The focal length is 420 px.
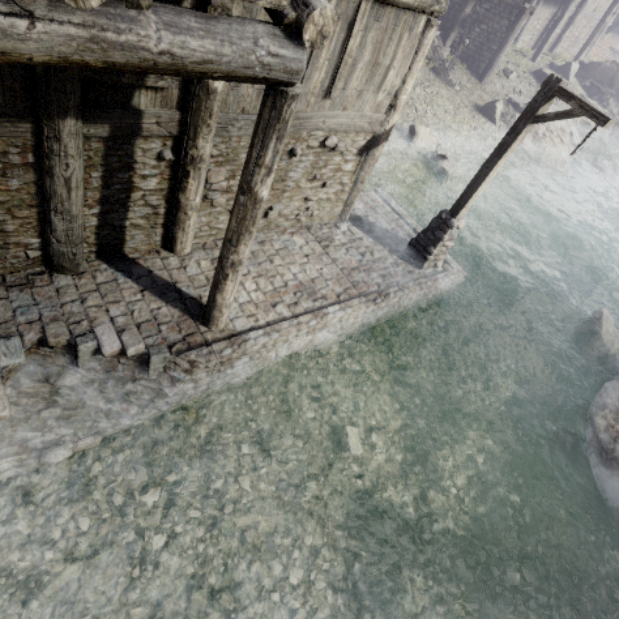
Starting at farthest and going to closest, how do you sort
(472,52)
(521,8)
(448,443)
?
(472,52) > (521,8) > (448,443)

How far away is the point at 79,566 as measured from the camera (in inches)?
237

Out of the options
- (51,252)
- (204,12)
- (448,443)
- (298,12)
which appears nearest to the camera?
(204,12)

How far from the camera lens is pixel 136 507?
6.67m

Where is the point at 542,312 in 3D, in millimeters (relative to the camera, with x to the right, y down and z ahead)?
(7309, 52, 13595)

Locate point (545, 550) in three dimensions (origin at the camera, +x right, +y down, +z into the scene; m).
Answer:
(4.53, 4.62, 8.68)

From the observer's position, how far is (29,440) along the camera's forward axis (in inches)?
256

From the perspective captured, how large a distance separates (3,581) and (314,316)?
6.25 meters

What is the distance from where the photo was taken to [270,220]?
9944 millimetres

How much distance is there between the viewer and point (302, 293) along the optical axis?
9.20 meters

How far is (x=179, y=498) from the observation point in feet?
22.7

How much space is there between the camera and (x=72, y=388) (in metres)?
7.03

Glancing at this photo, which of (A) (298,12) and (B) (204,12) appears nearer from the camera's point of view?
(B) (204,12)

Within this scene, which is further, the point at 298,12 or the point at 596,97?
the point at 596,97

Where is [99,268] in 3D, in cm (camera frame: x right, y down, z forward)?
(-394, -78, 761)

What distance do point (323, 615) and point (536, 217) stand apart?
16101 mm

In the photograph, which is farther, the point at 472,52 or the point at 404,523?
the point at 472,52

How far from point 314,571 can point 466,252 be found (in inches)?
417

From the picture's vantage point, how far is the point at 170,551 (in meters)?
6.50

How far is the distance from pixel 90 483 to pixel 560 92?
11097 millimetres

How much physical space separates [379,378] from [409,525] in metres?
2.97

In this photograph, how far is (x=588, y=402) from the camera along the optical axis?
11.3 metres

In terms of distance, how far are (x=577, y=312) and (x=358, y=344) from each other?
8622mm
